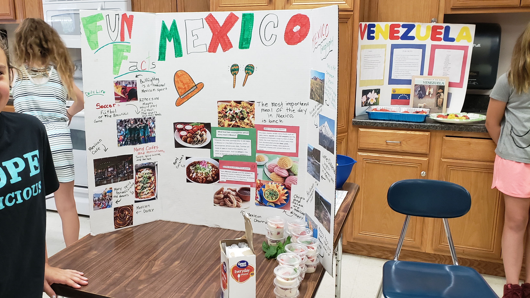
<question>how big is the plate of fruit lengthwise
In cm, please. Round it.</question>
<answer>33 cm</answer>
<question>Find the true width of the trifold poster board seen at (211, 117). In cm, please. Round it.</question>
<answer>100 cm</answer>
<question>What length does the mountain photo seen at (327, 133) have? In cm, please. Round it.</question>
<answer>13 cm</answer>
<question>Determine the distance from the mountain photo seen at (327, 133) to the plate of fruit seen at (457, 117). In cm, please. Round it.</question>
<answer>170 cm</answer>
